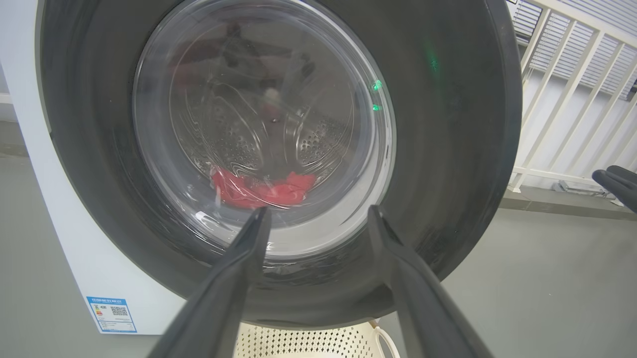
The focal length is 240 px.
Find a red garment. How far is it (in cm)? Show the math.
Pixel: (286, 193)
Edges: (215, 187), (305, 192)
Size in the image = √((305 − 215)² + (192 − 187)²) = 90 px
Actual size ≈ 15.1 cm
Depth = focal length × actual size / size in the image = 240 × 15.1 / 90 = 40.3 cm
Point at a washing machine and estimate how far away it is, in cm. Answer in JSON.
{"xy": [211, 108], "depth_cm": 34.8}
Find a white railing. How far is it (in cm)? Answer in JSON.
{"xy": [587, 150], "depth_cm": 149.1}
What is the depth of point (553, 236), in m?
1.217
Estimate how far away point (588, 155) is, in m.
1.511
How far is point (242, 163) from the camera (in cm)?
40.2
